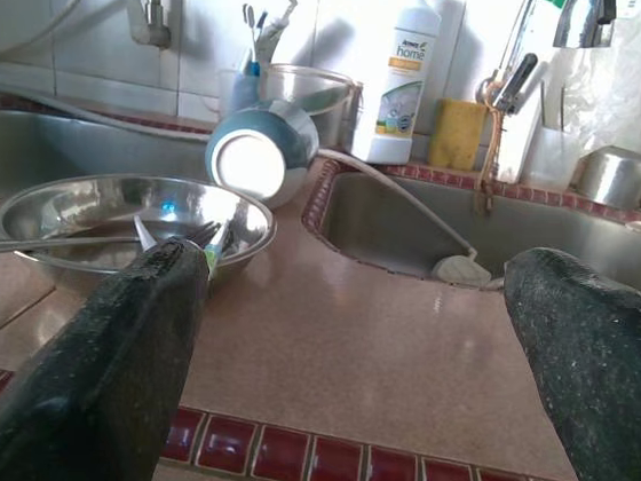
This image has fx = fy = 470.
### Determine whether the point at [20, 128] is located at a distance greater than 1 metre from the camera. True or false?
false

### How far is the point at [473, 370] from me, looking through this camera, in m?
approximately 0.215 metres

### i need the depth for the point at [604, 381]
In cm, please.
approximately 6.8 centimetres

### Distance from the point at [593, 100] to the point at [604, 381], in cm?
approximately 55.8 centimetres

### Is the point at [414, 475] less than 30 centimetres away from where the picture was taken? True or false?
true

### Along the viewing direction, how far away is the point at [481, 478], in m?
approximately 0.160 metres

